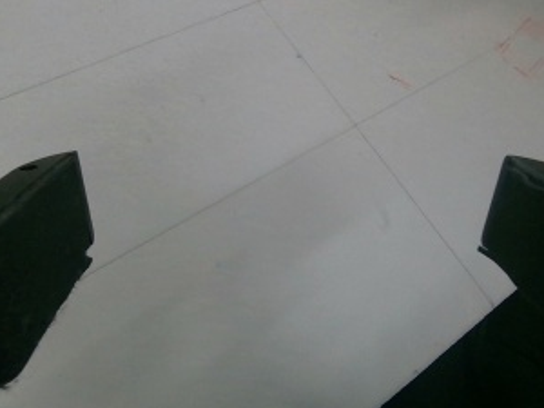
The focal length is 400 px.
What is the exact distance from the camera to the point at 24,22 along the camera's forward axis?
0.192 m

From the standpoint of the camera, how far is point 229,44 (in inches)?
8.20

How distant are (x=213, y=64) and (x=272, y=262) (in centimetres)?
10.7

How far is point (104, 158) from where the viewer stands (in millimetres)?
174

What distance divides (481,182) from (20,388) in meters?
0.224

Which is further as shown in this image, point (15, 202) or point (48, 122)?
point (48, 122)

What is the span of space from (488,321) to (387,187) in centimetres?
7.5

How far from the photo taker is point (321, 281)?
0.563 ft

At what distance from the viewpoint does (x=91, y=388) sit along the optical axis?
14.2cm

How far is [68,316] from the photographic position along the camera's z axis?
14.9 cm

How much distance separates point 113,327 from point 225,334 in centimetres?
4.4

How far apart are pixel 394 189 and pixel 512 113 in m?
0.094

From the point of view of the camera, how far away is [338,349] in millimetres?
163

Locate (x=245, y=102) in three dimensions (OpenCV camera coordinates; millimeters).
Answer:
(-13, -51, 197)

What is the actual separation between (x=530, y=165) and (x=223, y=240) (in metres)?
0.119

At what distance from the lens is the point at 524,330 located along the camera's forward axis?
178 mm

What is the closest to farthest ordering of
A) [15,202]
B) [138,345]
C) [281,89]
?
1. [15,202]
2. [138,345]
3. [281,89]

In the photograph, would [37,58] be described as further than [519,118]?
No

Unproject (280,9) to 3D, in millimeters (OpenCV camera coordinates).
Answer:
(5, -110, 223)

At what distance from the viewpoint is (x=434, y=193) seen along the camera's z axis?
19.8cm

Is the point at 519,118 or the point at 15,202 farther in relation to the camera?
the point at 519,118

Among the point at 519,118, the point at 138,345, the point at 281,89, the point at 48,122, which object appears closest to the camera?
the point at 138,345

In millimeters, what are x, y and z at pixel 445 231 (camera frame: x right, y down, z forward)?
(84, 13, 191)
